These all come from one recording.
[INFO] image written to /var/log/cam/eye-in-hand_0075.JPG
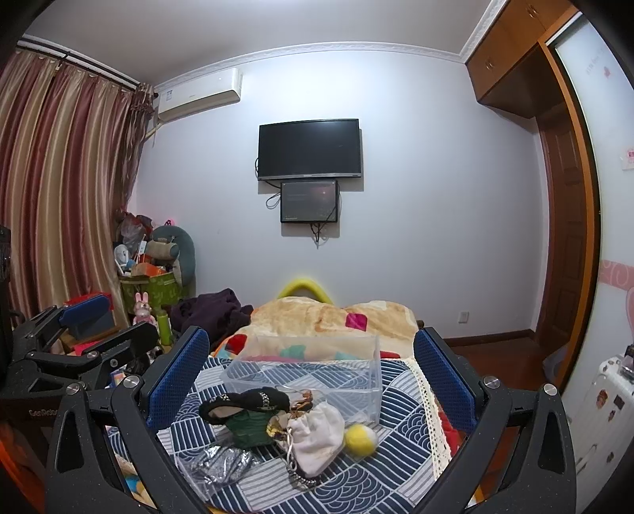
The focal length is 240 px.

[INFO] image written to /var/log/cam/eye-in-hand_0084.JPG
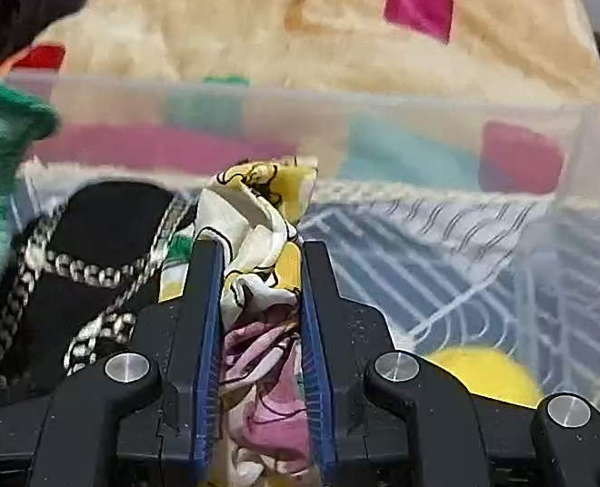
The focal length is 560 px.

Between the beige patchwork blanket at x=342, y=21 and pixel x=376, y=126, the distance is 41 centimetres.
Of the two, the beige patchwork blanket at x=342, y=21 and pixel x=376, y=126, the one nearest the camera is pixel x=376, y=126.
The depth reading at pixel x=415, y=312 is 22 centimetres.
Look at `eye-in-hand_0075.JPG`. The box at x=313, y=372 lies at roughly 46 centimetres from the camera.
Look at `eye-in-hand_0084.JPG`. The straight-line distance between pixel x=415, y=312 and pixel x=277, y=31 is 45 centimetres.
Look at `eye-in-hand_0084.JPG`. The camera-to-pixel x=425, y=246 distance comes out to 24 centimetres.
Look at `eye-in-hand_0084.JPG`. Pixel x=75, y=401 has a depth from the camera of 7 centimetres.
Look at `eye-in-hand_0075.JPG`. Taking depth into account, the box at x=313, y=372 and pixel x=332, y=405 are 15 centimetres apart.
